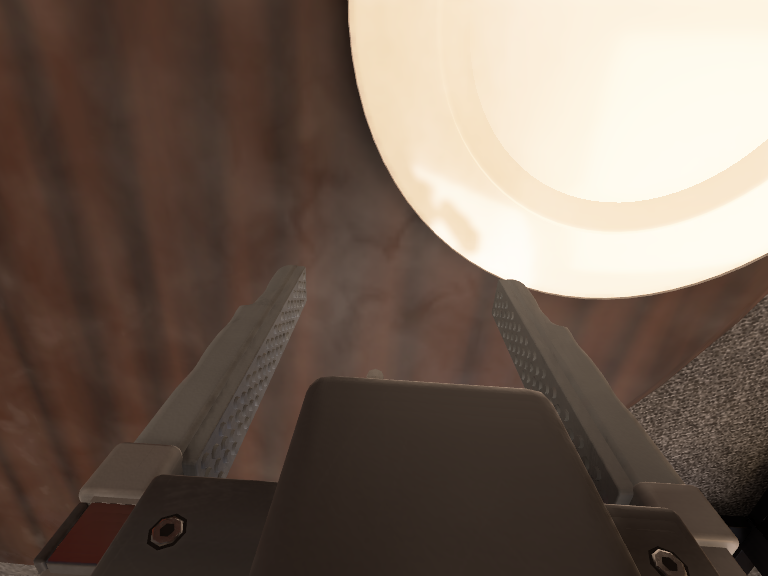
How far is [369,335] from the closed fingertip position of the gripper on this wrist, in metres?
0.078

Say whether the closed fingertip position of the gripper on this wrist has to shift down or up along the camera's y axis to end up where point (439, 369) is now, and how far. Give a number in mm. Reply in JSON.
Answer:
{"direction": "down", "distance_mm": 51}

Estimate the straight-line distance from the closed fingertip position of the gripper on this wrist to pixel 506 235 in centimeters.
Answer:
6.8

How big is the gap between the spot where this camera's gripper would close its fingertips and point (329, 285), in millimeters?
69

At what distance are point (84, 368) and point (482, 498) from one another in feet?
0.998

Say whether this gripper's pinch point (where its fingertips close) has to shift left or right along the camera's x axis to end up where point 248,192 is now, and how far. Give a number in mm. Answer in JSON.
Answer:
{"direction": "left", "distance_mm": 78}

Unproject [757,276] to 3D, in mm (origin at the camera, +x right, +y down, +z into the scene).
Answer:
(206, -6, 216)

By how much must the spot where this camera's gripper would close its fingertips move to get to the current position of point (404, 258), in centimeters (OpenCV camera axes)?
(0.4, -1.7, 4.9)

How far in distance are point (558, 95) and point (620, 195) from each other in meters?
0.059

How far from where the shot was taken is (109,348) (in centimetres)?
25.0

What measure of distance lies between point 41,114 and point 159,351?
0.460ft

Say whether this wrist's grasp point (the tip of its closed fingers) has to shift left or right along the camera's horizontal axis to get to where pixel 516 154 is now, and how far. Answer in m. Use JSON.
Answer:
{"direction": "right", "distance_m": 0.056}

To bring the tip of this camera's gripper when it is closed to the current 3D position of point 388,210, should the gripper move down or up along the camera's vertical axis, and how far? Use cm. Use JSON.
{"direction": "up", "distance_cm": 4.2}

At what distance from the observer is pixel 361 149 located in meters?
0.193

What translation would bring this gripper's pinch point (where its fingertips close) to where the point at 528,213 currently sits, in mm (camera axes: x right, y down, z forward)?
(64, -38, 25)

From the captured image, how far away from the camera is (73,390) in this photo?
26.5cm

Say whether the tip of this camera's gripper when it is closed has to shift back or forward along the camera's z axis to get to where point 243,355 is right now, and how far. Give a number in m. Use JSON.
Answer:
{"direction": "back", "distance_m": 0.062}

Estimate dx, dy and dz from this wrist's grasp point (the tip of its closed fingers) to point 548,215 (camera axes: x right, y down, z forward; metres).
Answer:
(0.075, -0.037, 0.026)

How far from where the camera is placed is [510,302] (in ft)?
0.481

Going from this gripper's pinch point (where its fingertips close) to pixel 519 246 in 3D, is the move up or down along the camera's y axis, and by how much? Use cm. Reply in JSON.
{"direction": "up", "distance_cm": 2.2}
